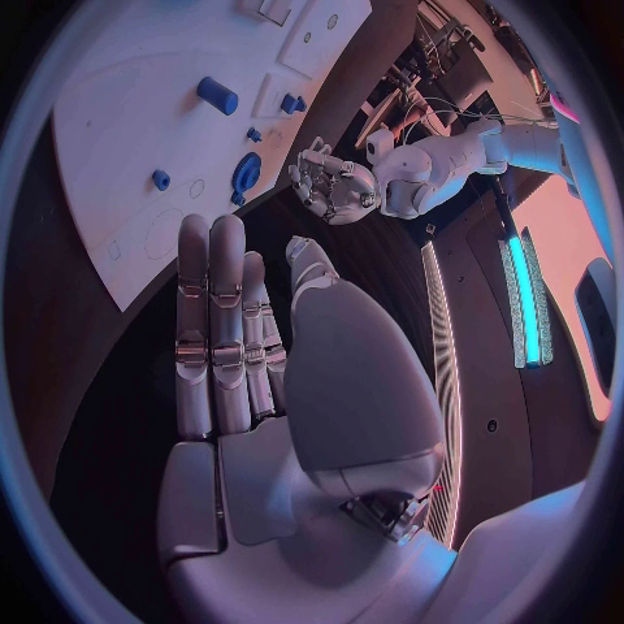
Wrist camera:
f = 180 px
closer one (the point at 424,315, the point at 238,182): The point at 238,182.
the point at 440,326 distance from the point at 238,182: 2.732 metres.
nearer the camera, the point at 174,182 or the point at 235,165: The point at 174,182.
